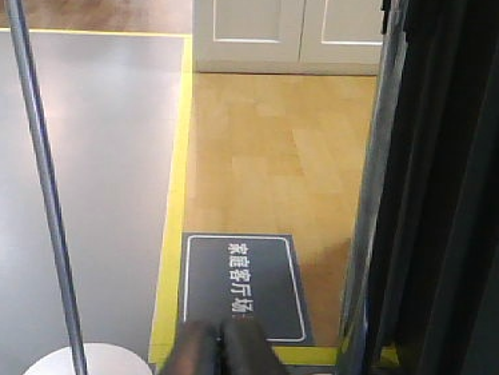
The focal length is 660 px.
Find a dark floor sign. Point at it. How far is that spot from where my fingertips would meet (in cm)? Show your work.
Where the fingertips would meet: pixel (217, 360), depth ≈ 12.0 cm
Dark floor sign: pixel (236, 275), depth ≈ 165.2 cm
Ahead = object depth − fingertip depth = 165.2 − 12.0 = 153.2 cm
Right of the fingertips ≈ 5.1 cm
Down from the fingertips ≈ 16.9 cm
Total distance = √(ahead² + right² + down²) = √(153.2² + 5.1² + 16.9²) = 154.2 cm
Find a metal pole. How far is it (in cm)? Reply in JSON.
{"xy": [70, 311], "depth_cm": 113.8}
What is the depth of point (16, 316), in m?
1.497
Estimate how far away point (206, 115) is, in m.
2.539
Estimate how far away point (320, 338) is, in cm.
145.9
